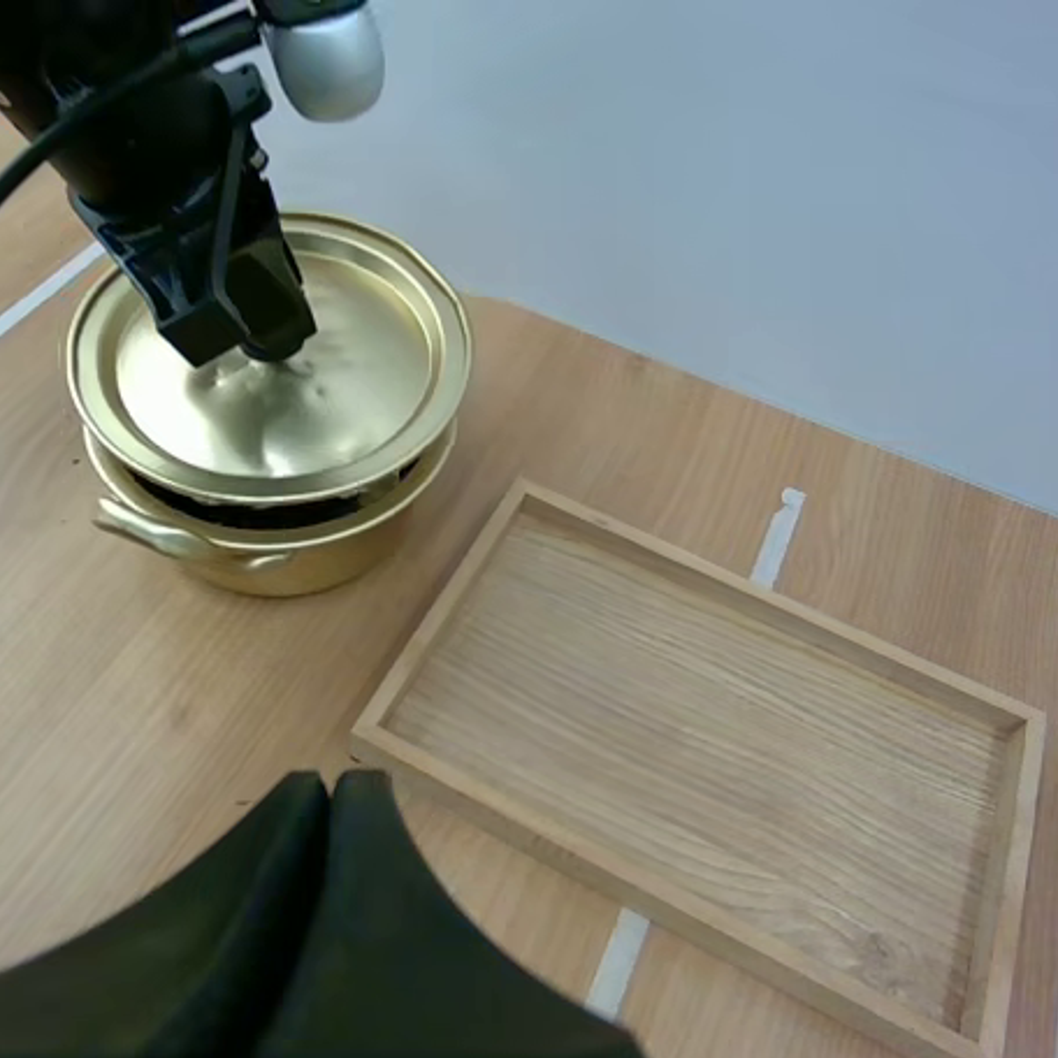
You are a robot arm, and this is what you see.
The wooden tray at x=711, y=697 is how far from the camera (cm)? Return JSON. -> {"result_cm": 40.1}
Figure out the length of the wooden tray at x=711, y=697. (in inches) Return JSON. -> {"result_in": 10.2}
